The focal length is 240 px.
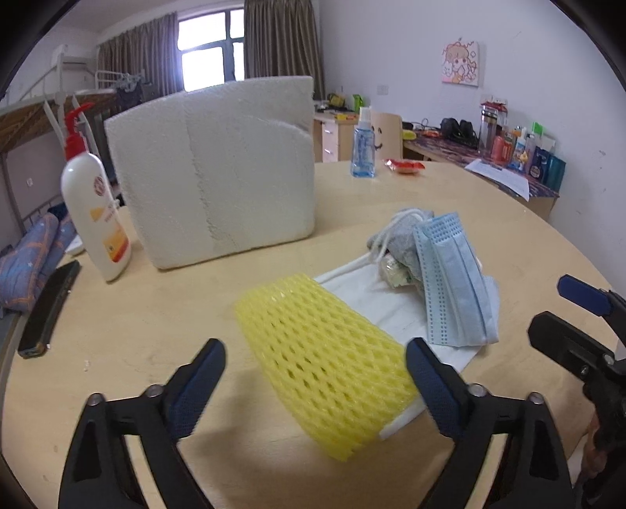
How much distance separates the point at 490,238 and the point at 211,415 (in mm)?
353

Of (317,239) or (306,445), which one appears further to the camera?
(317,239)

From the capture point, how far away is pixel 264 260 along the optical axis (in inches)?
8.88

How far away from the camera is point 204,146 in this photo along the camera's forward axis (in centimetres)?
15.6

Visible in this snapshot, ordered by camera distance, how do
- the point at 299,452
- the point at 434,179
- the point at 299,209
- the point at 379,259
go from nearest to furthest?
the point at 299,452, the point at 379,259, the point at 299,209, the point at 434,179

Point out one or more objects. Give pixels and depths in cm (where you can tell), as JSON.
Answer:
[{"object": "yellow foam net sleeve", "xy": [325, 360]}, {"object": "white mask", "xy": [376, 302], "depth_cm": 17.8}, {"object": "blue spray bottle", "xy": [364, 149], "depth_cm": 37.2}, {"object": "red wrapper", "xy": [405, 166], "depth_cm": 41.3}, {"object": "dark phone", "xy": [49, 309]}, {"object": "white foam box", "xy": [219, 176], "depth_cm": 17.7}]

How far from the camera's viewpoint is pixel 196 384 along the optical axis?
0.076 meters

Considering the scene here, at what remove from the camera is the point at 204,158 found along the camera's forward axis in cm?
16.2

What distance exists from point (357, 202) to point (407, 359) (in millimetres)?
256

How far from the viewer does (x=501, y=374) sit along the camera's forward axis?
12.2 cm

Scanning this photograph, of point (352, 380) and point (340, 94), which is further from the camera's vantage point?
point (340, 94)

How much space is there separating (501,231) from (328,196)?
0.881 ft

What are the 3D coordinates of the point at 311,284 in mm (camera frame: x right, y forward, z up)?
(-2, 154, -7)

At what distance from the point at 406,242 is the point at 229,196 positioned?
14.8 centimetres

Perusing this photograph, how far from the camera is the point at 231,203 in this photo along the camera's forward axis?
0.644 ft

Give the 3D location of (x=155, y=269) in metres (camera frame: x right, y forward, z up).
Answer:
(-0.172, 0.219, 0.003)

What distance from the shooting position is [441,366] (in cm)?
8.0

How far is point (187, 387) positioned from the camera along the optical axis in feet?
0.227
